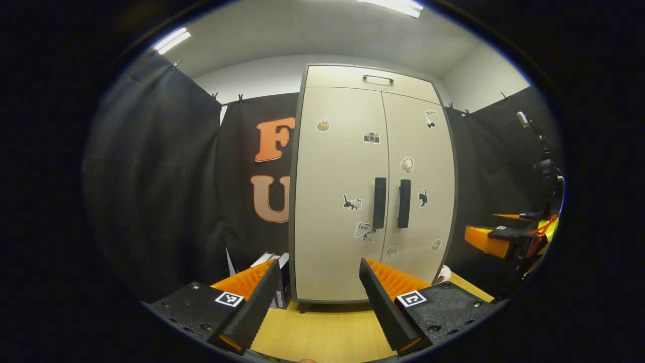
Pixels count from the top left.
For the cabinet at [373, 186] versus the point at [247, 140], closer to the camera is the cabinet at [373, 186].
Weighing the point at [200, 226] against the point at [286, 301] for camera distance, the nearer is the point at [286, 301].
From where the picture was taken, the point at [263, 157] is about 93.8 centimetres away.
The point at [325, 258] is at a depth of 41.6 centimetres.
Measured point to point, the point at [279, 294] and the cabinet at [373, 186] are 54.0 centimetres apart.
In camera coordinates, the point at [383, 125] has a depth of 42.1 centimetres.
A string stretched from the point at [383, 125] to the point at [325, 258] would measure 46.9 centimetres.
Along the camera's viewing axis, the point at [279, 294] is 45.1 centimetres out.
